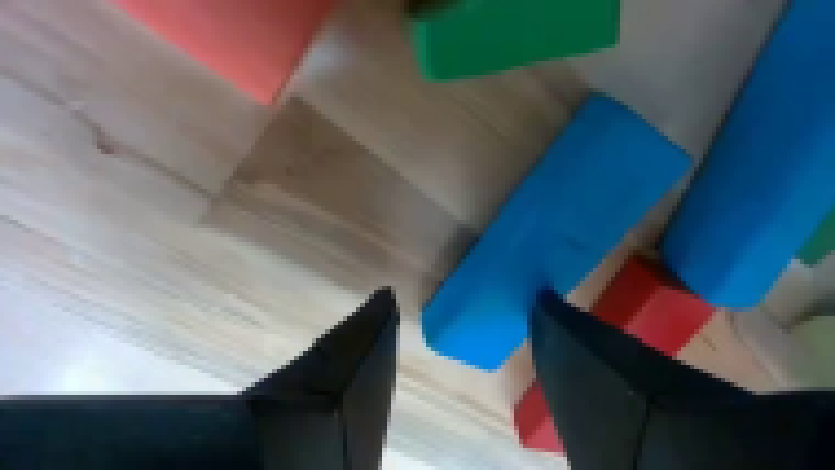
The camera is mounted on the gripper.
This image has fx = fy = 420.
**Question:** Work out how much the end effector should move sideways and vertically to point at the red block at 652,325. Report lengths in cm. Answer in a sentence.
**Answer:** The offset is 5.5 centimetres right and 0.8 centimetres down.

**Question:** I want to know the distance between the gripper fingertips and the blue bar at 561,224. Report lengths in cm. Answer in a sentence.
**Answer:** Distance is 3.4 centimetres.

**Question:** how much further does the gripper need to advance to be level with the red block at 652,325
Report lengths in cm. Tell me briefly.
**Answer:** 0.6 centimetres from the fingertips.

